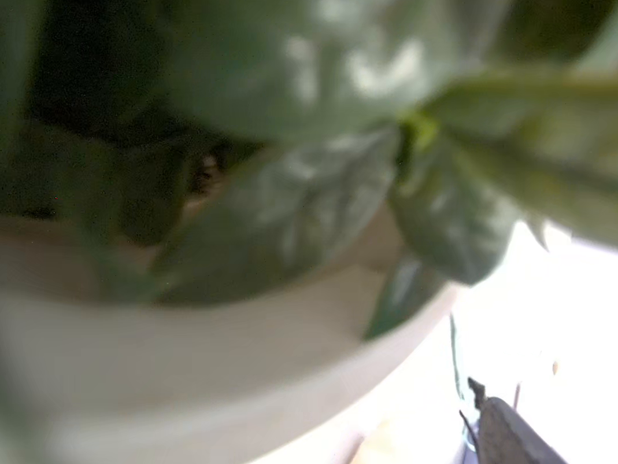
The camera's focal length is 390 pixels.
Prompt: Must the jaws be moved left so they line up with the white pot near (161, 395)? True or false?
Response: true

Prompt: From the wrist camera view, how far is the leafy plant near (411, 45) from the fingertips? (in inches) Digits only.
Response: 3.4

